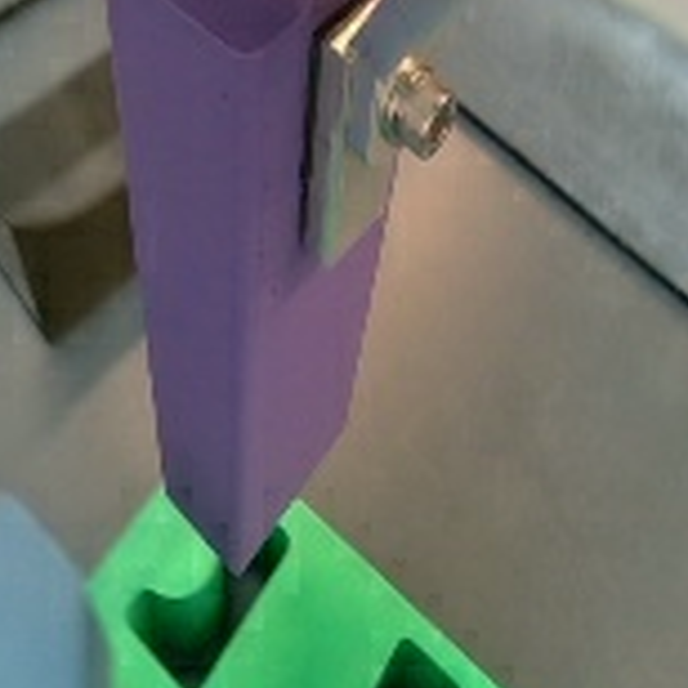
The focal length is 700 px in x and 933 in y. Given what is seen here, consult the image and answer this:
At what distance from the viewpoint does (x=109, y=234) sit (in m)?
0.371

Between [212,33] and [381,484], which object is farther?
[381,484]

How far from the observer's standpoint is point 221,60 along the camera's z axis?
12.6cm

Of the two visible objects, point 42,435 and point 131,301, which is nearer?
point 42,435

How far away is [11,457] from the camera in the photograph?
0.347 metres

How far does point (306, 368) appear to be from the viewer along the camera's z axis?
20.0 cm

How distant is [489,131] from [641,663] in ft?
0.864

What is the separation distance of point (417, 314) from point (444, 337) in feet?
0.059

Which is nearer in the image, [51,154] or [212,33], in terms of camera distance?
[212,33]

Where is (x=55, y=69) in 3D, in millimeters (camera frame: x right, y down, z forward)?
(-210, -151, 484)

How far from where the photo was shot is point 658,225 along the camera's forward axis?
0.431 m

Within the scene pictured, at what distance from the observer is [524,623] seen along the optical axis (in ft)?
1.102

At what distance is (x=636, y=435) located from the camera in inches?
15.22

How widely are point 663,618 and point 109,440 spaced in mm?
274

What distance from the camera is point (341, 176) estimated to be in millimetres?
154

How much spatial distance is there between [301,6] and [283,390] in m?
0.086

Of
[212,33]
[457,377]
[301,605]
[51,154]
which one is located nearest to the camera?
[212,33]

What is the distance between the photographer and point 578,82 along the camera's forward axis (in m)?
0.452

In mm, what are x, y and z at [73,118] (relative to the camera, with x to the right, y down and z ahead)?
(-173, -109, 428)

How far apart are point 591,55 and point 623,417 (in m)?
0.173

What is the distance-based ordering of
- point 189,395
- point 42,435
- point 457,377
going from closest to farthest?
point 189,395, point 42,435, point 457,377

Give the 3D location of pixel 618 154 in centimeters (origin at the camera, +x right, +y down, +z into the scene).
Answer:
(16.3, -8.6, 44.1)

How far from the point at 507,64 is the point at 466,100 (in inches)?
1.19
